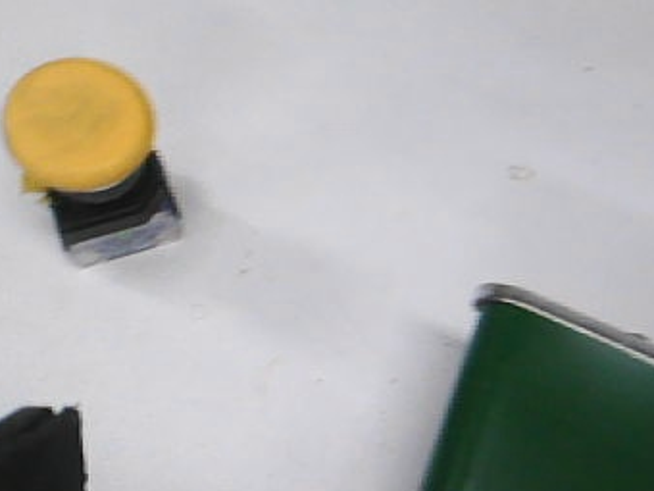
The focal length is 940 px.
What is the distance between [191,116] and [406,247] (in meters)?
0.088

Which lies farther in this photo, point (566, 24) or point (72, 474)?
point (566, 24)

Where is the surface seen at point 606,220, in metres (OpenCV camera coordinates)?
(0.101, -0.009, 0.333)

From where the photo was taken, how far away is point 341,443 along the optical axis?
0.299 meters

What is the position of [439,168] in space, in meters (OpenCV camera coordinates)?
(0.040, -0.028, 0.335)

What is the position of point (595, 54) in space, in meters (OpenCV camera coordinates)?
(0.104, -0.074, 0.358)

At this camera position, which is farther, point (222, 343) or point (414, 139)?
point (414, 139)

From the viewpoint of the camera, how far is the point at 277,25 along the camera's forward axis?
0.350 metres

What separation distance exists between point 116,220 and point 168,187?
23 mm

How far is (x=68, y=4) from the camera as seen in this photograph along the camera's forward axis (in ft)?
1.137

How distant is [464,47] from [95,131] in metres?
0.158

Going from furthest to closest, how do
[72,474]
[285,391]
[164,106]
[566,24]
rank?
[566,24] > [164,106] > [285,391] > [72,474]

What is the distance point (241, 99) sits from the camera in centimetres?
33.9

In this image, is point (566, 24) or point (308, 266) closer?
point (308, 266)

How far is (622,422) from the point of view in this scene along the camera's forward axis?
0.241 meters

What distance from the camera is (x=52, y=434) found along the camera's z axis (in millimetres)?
94

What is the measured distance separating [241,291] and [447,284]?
0.069m

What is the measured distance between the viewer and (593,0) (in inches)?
14.44

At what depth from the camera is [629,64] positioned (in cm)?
35.8

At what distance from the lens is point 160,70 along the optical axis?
341 millimetres

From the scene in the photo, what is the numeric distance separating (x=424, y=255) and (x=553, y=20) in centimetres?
11.3

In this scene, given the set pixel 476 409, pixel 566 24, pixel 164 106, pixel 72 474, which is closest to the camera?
pixel 72 474

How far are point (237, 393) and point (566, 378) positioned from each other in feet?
0.359
